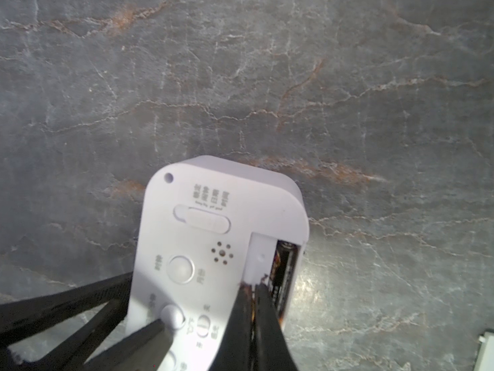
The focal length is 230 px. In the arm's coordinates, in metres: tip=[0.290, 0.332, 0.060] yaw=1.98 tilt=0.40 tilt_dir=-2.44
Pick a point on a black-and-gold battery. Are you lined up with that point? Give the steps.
Black-and-gold battery: pixel (283, 271)
Where the gripper would land: (261, 248)
Offset right in the picture ≈ 0.013 m
Offset up in the picture ≈ 0.010 m, ignoring height (the point only appears below the landing spot because of the viewpoint)
Picture right, in the arm's axes = (cos(yaw), sin(yaw)) = (cos(1.98), sin(1.98)) = (-0.398, 0.917)
Picture up, in the arm's axes = (-sin(yaw), cos(yaw)) = (-0.917, -0.398)
Move = offset right × picture right + offset up × picture up = 0.013 × (-0.398, 0.917) + 0.010 × (-0.917, -0.398) = (-0.014, 0.008) m
New position = tip + move = (0.290, 0.332) + (-0.014, 0.008) = (0.276, 0.340) m
Distance to move = √((-0.014)² + 0.008²) = 0.016 m
Lined up (within 0.02 m)? 0.016 < 0.02, so yes
